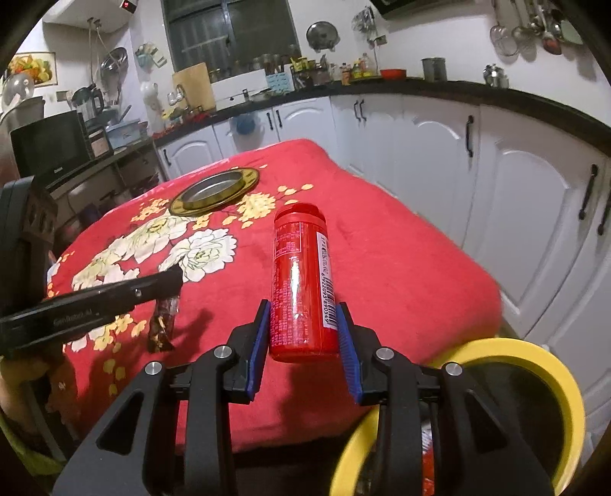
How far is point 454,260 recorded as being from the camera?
198 mm

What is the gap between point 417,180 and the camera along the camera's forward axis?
85.5cm

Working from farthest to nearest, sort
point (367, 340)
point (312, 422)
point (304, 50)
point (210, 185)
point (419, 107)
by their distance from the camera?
point (304, 50), point (419, 107), point (210, 185), point (312, 422), point (367, 340)

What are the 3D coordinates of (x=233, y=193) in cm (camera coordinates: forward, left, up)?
(40.0, 12.6, 10.3)

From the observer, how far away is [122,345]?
0.577 feet

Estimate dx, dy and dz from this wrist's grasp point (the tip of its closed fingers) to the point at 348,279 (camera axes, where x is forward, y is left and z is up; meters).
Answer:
(0.074, -0.038, 0.011)

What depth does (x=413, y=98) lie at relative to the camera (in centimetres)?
65.3

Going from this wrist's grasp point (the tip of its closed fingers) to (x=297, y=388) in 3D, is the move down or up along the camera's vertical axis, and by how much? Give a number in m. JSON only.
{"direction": "down", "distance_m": 0.057}

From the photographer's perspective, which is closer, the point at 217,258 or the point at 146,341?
the point at 146,341

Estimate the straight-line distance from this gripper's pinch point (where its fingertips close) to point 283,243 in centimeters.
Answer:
4.2

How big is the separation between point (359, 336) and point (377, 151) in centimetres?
119.8

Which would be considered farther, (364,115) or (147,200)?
(364,115)

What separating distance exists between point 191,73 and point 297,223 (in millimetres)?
2173

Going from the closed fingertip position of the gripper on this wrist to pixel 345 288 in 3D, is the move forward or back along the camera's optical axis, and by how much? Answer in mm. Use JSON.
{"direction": "forward", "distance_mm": 67}

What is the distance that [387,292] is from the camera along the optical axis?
183mm

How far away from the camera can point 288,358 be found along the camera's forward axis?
0.325 ft

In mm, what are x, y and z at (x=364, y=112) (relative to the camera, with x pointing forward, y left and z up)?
(1055, -319, 729)

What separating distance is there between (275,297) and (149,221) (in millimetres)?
408

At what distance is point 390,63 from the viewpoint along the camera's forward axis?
123.8 cm

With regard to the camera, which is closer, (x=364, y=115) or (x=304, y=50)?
(x=364, y=115)

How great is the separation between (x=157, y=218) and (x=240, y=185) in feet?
0.579

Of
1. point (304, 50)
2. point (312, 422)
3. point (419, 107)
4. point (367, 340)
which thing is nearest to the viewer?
point (367, 340)

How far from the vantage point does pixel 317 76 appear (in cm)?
160.5

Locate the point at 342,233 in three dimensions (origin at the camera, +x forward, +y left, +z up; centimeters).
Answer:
(25.6, -4.2, 1.9)

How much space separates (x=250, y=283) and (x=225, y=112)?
58.59 inches

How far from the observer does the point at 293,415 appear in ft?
0.423

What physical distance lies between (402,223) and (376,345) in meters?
0.195
